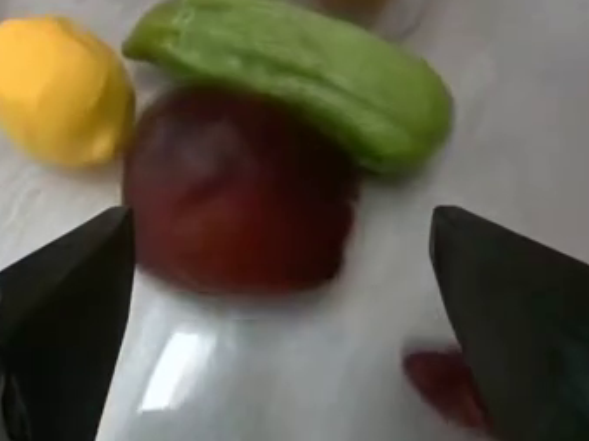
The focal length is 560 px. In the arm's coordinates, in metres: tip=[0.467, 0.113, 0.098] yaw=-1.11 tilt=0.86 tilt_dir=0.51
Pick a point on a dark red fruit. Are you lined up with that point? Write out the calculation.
Dark red fruit: pixel (238, 188)
Spot straight below the gripper: (277, 329)
Gap right in the image: about -0.009 m
Gap up in the image: about 0.026 m
Image right, in the arm's axes = (cos(yaw), sin(yaw)) = (cos(-1.11), sin(-1.11)) = (0.445, -0.896)
Image up, in the arm's axes = (-sin(yaw), cos(yaw)) = (0.896, 0.445)
Move = gap right * image right + gap up * image up = -0.009 * (0.445, -0.896) + 0.026 * (0.896, 0.445) = (0.019, 0.020) m
Target = tip + move = (0.467, 0.113) + (0.019, 0.020) = (0.486, 0.133) m
Length of the move = sqrt(0.019^2 + 0.020^2) = 0.028 m
Lined up (within 0.02 m)? 0.028 >= 0.02, so no
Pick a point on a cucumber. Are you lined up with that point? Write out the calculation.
Cucumber: pixel (304, 72)
Spot straight below the gripper: (277, 329)
Gap right in the image: about 0.013 m
Gap up in the image: about 0.077 m
Image right, in the arm's axes = (cos(yaw), sin(yaw)) = (cos(-1.11), sin(-1.11)) = (0.445, -0.896)
Image up, in the arm's axes = (-sin(yaw), cos(yaw)) = (0.896, 0.445)
Move = gap right * image right + gap up * image up = 0.013 * (0.445, -0.896) + 0.077 * (0.896, 0.445) = (0.075, 0.023) m
Target = tip + move = (0.467, 0.113) + (0.075, 0.023) = (0.542, 0.136) m
Length of the move = sqrt(0.075^2 + 0.023^2) = 0.078 m
Lined up (within 0.02 m)? 0.078 >= 0.02, so no
